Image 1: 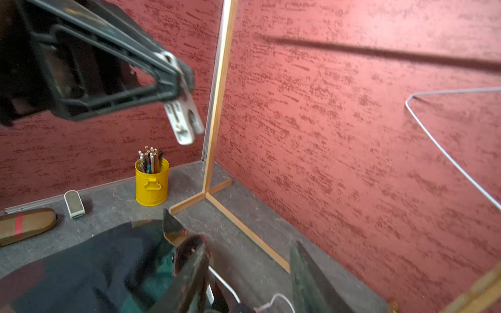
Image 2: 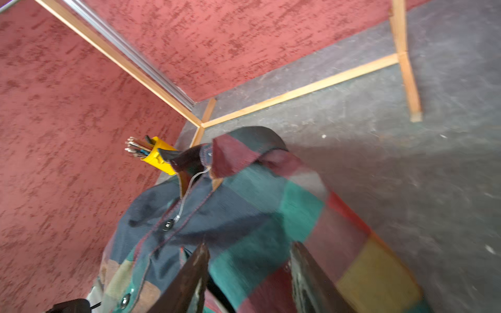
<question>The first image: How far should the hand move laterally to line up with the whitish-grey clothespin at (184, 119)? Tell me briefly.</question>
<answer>Roughly 4.4 cm to the left.</answer>
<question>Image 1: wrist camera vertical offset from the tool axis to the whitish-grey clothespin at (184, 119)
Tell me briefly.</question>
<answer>Roughly 5.3 cm up.</answer>
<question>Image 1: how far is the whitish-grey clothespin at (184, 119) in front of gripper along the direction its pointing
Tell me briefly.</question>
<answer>About 5.5 cm along the axis.</answer>
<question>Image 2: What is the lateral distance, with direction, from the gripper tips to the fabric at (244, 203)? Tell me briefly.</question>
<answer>0.5 cm to the left or so.</answer>
